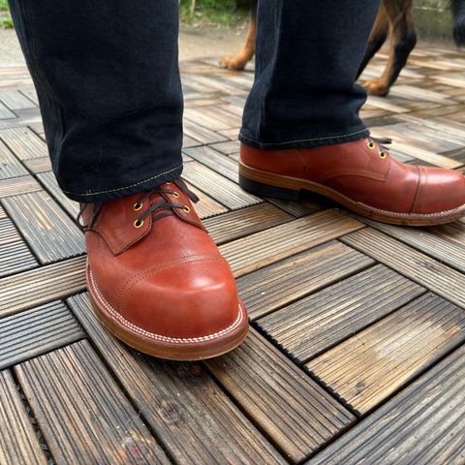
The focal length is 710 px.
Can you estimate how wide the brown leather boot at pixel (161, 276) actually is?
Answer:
I'd estimate 11.8 cm.
